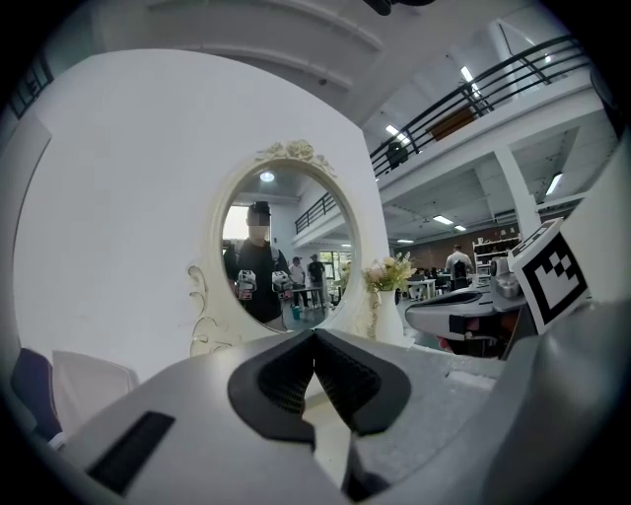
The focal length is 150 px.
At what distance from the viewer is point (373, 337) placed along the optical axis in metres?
0.51

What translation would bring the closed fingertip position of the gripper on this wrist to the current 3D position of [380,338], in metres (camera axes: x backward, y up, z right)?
(-0.351, -0.249, 0.218)

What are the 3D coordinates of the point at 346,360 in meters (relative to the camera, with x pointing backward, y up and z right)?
(-0.068, -0.057, 0.016)

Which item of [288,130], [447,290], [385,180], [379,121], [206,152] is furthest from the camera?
[447,290]

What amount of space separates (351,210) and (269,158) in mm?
343

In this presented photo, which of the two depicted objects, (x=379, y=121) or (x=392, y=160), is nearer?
(x=392, y=160)

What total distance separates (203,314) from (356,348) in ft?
1.26

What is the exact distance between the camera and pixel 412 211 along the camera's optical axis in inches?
136.94

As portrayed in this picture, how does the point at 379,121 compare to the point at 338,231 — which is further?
the point at 379,121

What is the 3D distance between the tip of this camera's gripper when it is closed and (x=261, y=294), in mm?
344

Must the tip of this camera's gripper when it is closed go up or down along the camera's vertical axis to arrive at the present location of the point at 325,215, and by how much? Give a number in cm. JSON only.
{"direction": "up", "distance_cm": 19.6}

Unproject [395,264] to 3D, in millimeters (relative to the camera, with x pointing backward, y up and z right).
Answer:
(-453, -38, 261)

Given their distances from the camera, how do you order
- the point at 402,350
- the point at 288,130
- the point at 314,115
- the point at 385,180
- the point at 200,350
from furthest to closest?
the point at 385,180, the point at 314,115, the point at 288,130, the point at 200,350, the point at 402,350

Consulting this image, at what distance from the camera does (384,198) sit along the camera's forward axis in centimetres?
266.7

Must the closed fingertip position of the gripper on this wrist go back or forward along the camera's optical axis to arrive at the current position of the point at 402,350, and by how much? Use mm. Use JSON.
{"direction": "back", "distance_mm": 45}

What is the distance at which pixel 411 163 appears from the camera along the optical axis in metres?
2.01

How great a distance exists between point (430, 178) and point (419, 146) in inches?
29.05

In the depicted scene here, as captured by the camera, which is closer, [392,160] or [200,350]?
[200,350]

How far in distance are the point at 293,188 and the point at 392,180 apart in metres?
2.63

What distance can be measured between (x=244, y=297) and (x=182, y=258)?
0.18 meters

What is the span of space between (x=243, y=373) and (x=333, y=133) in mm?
875

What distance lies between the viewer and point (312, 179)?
53.7cm

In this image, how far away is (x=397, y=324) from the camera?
450 millimetres

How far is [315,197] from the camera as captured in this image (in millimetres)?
539

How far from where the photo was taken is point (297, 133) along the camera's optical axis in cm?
49.9

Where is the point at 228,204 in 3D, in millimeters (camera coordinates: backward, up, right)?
(-367, 134, -242)

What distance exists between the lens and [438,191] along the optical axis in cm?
252.0
